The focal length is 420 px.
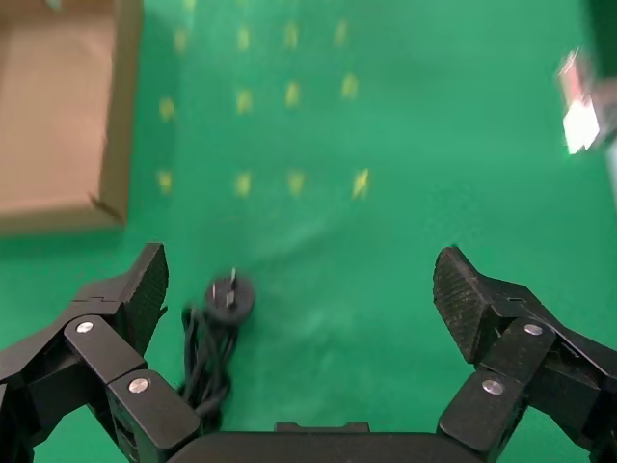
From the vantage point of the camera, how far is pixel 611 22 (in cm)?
33.1

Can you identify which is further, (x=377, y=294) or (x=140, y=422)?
(x=377, y=294)

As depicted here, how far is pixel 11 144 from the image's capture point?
1.156 ft

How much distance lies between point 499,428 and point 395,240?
229 millimetres

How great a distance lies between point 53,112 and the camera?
357 millimetres

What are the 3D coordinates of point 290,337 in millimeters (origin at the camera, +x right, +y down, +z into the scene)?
(-13, 74, 291)

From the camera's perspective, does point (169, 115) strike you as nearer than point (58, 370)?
No

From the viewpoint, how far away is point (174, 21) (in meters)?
0.370

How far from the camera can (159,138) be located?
0.341 metres

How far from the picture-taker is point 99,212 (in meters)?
0.301

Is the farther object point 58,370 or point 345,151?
point 345,151

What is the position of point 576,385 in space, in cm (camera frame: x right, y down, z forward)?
(6.2, 3.6, 10.1)

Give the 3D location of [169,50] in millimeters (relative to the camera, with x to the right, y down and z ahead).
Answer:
(-123, -160, 362)

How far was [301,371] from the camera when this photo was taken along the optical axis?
284 mm

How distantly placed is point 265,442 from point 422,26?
1.165ft

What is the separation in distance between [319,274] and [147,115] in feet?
0.658

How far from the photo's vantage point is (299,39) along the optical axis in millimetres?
352

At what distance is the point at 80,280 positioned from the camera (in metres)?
0.316

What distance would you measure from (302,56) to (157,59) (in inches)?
5.07

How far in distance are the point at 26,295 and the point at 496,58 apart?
1.353 ft

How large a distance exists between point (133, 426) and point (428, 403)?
0.236 m
